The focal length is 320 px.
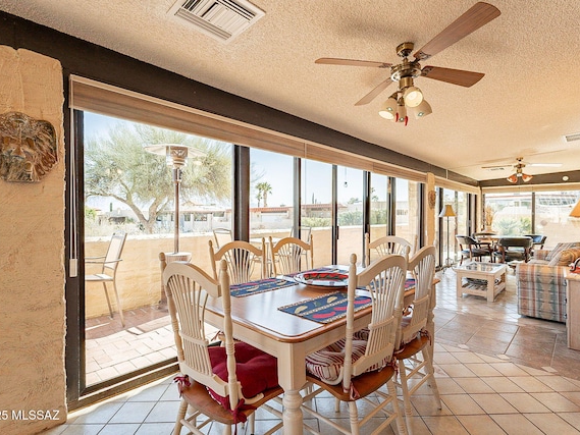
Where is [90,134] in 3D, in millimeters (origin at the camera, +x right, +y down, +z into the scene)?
(-1372, -567, 2258)

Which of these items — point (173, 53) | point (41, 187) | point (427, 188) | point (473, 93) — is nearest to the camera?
point (41, 187)

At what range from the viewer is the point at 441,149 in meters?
5.23

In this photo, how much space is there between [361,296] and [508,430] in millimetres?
1116

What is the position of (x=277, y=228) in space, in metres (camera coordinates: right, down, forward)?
(-0.13, 0.12, 3.58)

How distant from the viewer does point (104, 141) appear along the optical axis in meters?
2.35

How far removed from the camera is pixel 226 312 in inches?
49.4

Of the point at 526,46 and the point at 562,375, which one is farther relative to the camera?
the point at 562,375

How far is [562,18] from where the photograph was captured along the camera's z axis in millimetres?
1776

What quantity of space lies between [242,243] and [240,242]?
18 mm

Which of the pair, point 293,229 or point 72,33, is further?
point 293,229

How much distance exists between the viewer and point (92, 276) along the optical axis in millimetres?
2287

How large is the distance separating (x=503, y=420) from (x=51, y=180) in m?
3.03

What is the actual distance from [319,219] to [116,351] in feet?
8.49

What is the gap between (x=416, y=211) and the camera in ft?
21.0

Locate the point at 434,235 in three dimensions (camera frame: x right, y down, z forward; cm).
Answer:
(304, 38, 673)

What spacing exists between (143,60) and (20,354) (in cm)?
200

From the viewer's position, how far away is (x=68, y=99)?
2.02 meters

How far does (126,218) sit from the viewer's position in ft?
8.18

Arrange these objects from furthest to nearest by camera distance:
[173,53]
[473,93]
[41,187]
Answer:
[473,93] → [173,53] → [41,187]

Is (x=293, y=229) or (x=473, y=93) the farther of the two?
(x=293, y=229)

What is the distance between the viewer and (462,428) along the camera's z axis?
72.6 inches

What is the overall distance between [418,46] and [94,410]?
3.11 m
